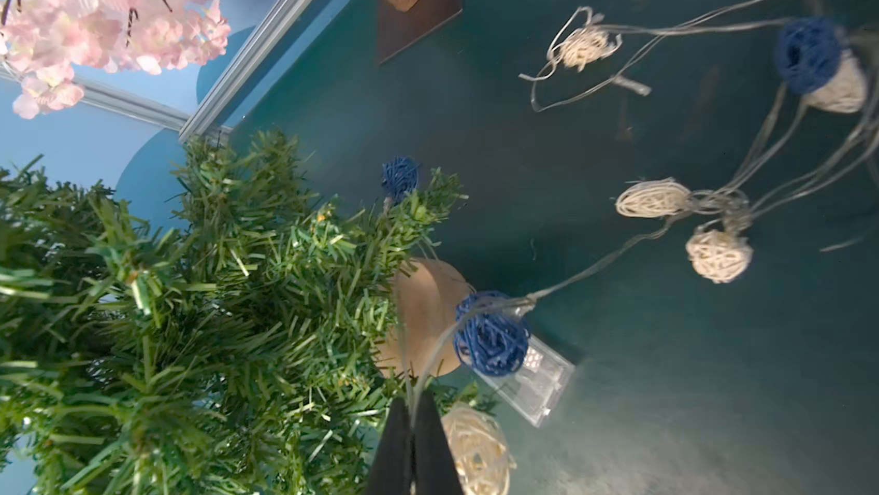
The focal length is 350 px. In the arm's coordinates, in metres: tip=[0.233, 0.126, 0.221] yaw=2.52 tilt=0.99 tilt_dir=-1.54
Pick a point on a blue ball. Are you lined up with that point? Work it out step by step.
Blue ball: pixel (808, 46)
Where the gripper would land if lowered vertically: (619, 366)
Offset right in the picture: about 0.121 m
Offset up in the picture: about 0.169 m
Picture right, in the arm's axes = (cos(yaw), sin(yaw)) = (cos(2.52), sin(2.52)) = (-0.813, 0.582)
Picture up, in the arm's axes = (-sin(yaw), cos(yaw)) = (-0.582, -0.813)
Move = offset right * picture right + offset up * picture up = 0.121 * (-0.813, 0.582) + 0.169 * (-0.582, -0.813) = (-0.197, -0.067) m
Target = tip + move = (0.233, 0.126) + (-0.197, -0.067) = (0.036, 0.059) m
Length of the move = sqrt((-0.197)^2 + (-0.067)^2) = 0.208 m
Lined up (within 0.02 m)? 0.208 >= 0.02, so no
